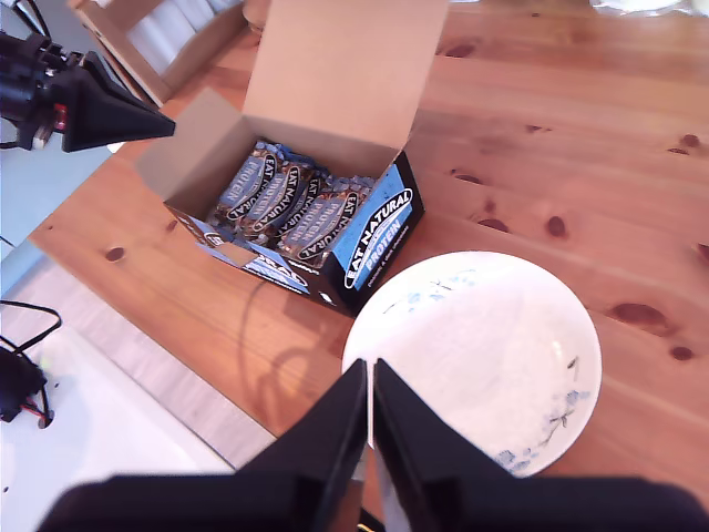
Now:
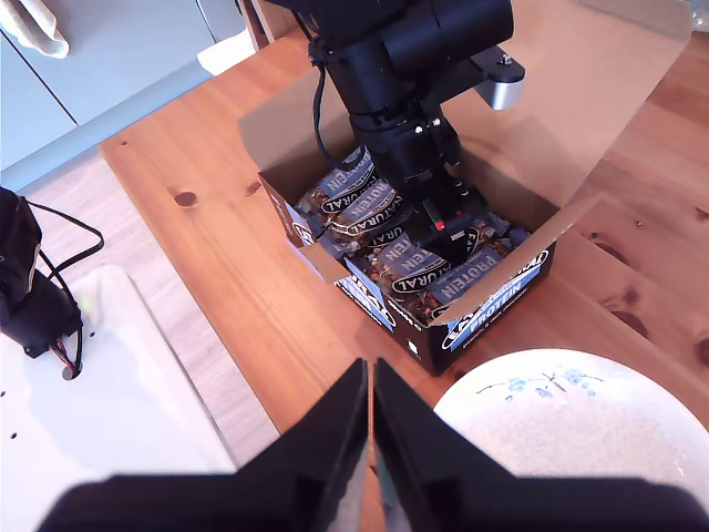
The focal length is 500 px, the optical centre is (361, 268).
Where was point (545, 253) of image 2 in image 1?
[409, 191]
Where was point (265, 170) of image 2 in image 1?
[168, 198]
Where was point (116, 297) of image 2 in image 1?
[72, 350]
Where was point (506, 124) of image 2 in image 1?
[348, 101]
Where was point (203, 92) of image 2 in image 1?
[111, 165]
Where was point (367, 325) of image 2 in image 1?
[291, 299]
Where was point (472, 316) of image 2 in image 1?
[363, 254]
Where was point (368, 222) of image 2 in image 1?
[269, 216]
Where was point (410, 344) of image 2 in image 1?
[323, 295]
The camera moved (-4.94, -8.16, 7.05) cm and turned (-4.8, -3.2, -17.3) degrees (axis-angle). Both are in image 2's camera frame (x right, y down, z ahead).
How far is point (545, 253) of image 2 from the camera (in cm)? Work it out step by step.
Match in image 1: (409, 191)
Lens distortion: small
Corrected for the turn = (409, 191) rotated by (4.8, 3.2, 17.3) degrees = (466, 170)
Parallax in y = 170 - 253 = -83 px
Pixels from centre = 170 - 268 = -98 px
Depth = (focal length * move down - pixels from centre * move ahead) / parallax = (500 * (-8.16) - (-98) * 7.05) / (-83) = (-4080 - (-690.9)) / (-83) = -3389.1 / (-83) = 40.8 cm
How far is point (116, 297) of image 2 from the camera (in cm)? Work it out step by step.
Match in image 1: (72, 350)
Lens distortion: small
Corrected for the turn = (72, 350) rotated by (4.8, 3.2, 17.3) degrees = (104, 224)
Parallax in y = 224 - 297 = -73 px
Pixels from centre = 224 - 268 = -44 px
Depth = (focal length * move down - pixels from centre * move ahead) / parallax = (500 * (-8.16) - (-44) * 7.05) / (-73) = (-4080 - (-310.2)) / (-73) = -3769.8 / (-73) = 51.6 cm
